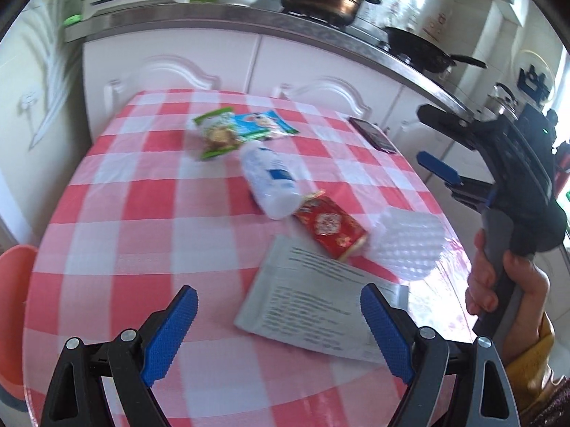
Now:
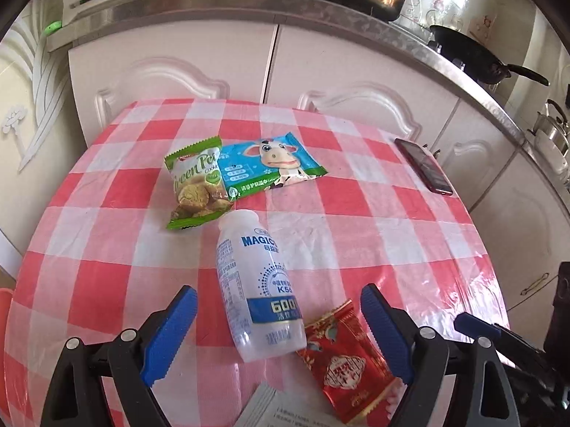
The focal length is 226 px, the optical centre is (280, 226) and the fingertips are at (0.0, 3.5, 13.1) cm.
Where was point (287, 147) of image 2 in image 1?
[271, 118]
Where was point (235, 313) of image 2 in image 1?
[260, 179]
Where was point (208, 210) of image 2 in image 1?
[230, 145]
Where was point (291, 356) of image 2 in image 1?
[292, 218]
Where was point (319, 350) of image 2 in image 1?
[309, 212]
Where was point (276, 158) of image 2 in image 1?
[265, 122]
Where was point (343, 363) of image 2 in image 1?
[327, 218]
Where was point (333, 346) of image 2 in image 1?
[318, 209]
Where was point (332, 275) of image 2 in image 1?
[309, 183]
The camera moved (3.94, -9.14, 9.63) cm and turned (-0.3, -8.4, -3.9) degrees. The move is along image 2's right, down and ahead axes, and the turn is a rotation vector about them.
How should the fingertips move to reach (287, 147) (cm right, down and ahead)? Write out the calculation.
Match in image 1: (271, 118)
Lens distortion: too large to triangulate
Estimated depth ~ 24.5 cm
Right of the camera ~ 0.7 cm
Down from the camera ~ -9.0 cm
From the fingertips = (right, down, depth) - fingertips = (0.7, -9.0, 24.5) - (0.0, 3.5, 13.1) = (0.7, -12.5, 11.4) cm
Between the fingers? no
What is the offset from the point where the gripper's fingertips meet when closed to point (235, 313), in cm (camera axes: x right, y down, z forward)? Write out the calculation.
Match in image 1: (260, 179)
Lens distortion: small
With the camera's turn undone = (260, 179) rotated by (0.3, 8.4, 3.9) degrees = (296, 178)
Shift in y = 178 - 313 = -135 px
Pixels from centre = 178 - 226 = -48 px
Depth = (focal length * move down - pixels from centre * move ahead) / shift = (226 * (-9.14) - (-48) * 9.63) / (-135) = (-2065.64 - (-462.24)) / (-135) = -1603.4 / (-135) = 11.9 cm
Right of the camera ~ -2.6 cm
Down from the camera ~ 4.9 cm
From the fingertips = (right, down, depth) - fingertips = (-2.6, 4.9, 11.9) - (0.0, 3.5, 13.1) = (-2.6, 1.4, -1.2) cm
Between the fingers? maybe
